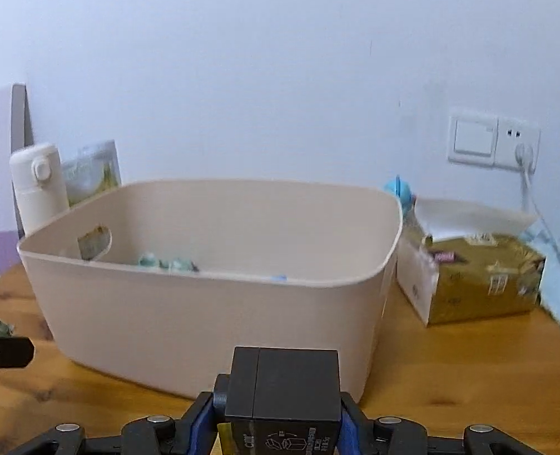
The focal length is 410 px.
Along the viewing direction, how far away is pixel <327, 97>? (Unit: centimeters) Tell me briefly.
Estimated at 65.2 cm.
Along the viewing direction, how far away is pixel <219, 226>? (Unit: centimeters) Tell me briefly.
Estimated at 43.4 cm.
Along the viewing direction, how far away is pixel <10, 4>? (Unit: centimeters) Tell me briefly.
Estimated at 62.1 cm.
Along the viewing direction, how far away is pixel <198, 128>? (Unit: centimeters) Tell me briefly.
Estimated at 69.3 cm.
